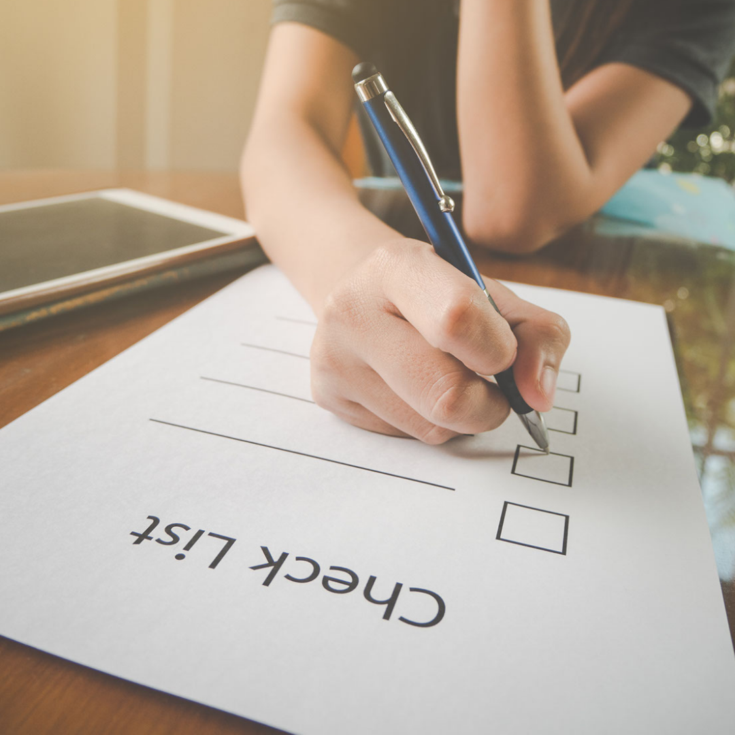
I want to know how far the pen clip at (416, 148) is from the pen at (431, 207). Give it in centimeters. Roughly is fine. Around 2 centimeters.
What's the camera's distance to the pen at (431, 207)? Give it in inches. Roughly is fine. About 12 inches from the camera.
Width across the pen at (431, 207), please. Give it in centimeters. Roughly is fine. About 1 centimeter across.
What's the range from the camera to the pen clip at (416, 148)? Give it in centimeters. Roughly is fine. I'd estimate 30 centimeters.
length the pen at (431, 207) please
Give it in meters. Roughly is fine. Roughly 0.13 meters at its longest.
